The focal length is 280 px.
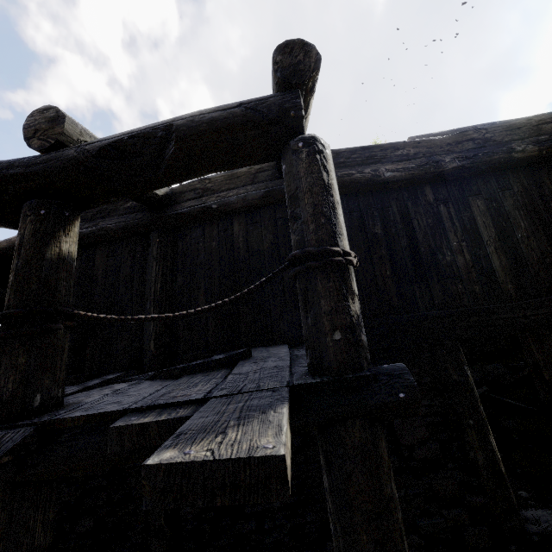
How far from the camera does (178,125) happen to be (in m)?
2.22

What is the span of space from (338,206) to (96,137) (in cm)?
262

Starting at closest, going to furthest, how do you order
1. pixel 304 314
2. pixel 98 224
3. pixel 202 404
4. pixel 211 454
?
1. pixel 211 454
2. pixel 202 404
3. pixel 304 314
4. pixel 98 224

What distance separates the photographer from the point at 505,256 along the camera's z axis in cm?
405

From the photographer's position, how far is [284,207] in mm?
4457

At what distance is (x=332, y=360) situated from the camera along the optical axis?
1776 millimetres

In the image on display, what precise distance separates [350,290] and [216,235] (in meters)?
3.04

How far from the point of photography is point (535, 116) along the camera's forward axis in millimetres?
4551

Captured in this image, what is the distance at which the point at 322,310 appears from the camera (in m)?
1.86

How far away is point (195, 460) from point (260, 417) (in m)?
0.37

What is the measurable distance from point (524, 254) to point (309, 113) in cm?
375

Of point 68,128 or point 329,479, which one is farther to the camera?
point 68,128

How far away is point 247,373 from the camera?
85.7 inches

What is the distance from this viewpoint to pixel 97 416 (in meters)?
1.72

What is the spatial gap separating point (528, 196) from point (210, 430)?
552 centimetres

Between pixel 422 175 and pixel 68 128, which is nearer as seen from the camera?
pixel 68 128

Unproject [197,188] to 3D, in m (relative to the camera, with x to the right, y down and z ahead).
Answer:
(-1.35, -1.50, 4.74)

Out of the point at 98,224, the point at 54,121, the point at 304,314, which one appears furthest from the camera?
the point at 98,224

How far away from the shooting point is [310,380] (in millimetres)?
1713

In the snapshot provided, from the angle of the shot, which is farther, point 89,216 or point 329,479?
point 89,216

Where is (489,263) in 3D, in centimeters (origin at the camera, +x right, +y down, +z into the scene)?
(313, -18, 404)

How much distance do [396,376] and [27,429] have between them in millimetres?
2307

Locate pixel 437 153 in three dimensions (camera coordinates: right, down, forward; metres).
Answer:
(2.66, -2.01, 4.54)
